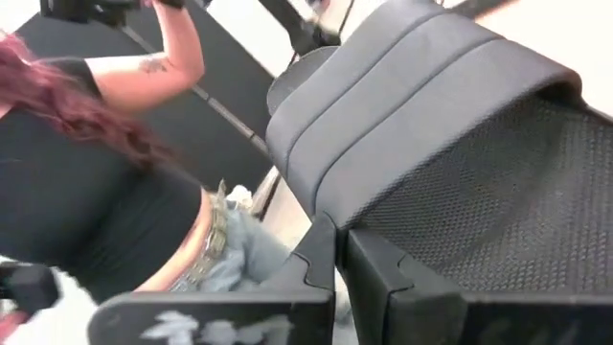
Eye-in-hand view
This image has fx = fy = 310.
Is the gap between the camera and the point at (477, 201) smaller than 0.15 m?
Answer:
Yes
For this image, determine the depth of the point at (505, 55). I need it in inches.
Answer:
The point at (505, 55) lies at roughly 3.5 in from the camera.
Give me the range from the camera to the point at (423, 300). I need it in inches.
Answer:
The depth of the point at (423, 300) is 1.8 in.
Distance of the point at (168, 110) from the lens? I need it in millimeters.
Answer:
From the lens, the point at (168, 110) is about 2058 mm away.
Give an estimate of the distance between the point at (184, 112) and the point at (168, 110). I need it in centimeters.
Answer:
The real-world distance between the point at (184, 112) and the point at (168, 110) is approximately 10.6 cm.
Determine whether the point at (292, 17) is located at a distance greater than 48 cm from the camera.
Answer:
Yes
